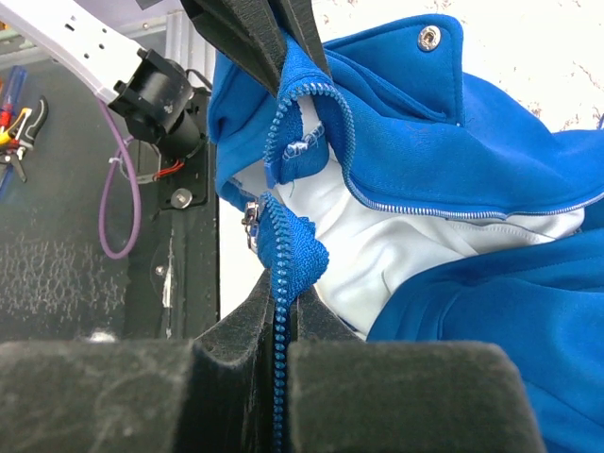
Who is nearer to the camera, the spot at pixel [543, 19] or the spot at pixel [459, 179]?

The spot at pixel [459, 179], it seems.

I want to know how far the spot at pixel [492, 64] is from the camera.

Its depth is about 496 millimetres.

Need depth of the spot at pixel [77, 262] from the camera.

I'd estimate 506 millimetres.

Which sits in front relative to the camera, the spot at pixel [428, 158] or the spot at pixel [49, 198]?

the spot at pixel [428, 158]

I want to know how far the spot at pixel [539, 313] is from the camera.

It's 252 millimetres away.

